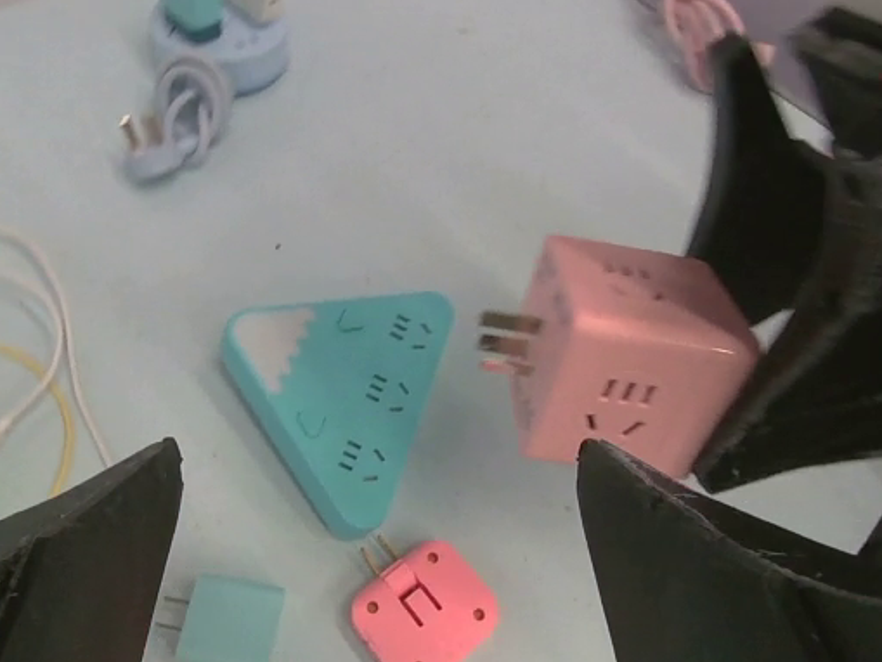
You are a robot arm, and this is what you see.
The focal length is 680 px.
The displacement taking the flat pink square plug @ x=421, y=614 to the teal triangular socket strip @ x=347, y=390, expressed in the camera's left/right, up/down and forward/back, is 1.5 inches to the left, 4.3 inches up and 1.1 inches forward.
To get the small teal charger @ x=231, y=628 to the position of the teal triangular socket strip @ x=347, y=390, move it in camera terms 2.0 inches to the right, 4.3 inches up and 2.0 inches forward.
